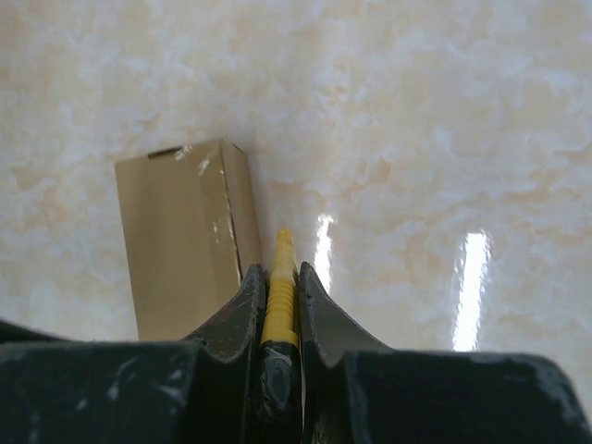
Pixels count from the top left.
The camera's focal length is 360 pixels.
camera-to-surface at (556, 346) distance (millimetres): 263
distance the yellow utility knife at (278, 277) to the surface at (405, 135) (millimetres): 203
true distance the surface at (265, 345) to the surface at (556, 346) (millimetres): 271
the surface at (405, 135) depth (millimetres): 285
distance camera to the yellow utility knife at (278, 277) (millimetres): 128
